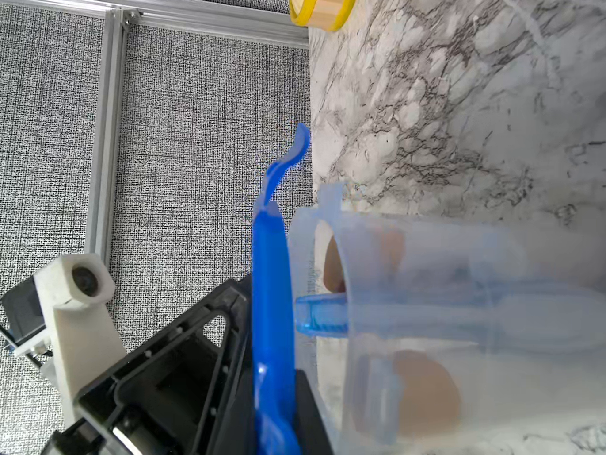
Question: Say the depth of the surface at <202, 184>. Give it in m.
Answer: 0.580 m.

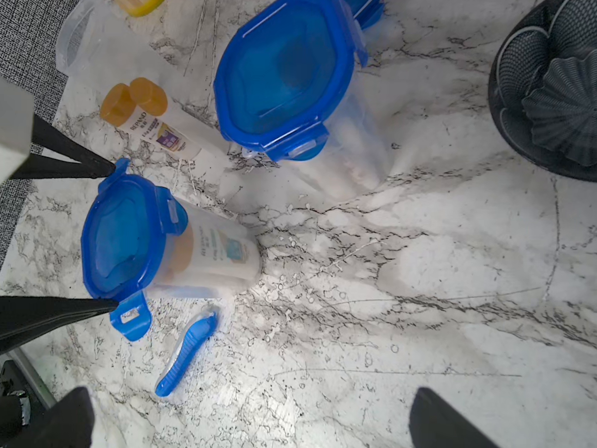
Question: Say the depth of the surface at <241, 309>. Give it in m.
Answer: 0.332 m.

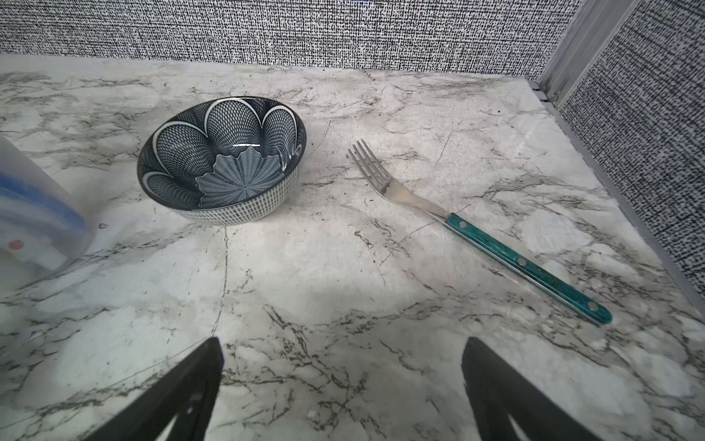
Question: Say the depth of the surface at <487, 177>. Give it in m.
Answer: 0.246 m.

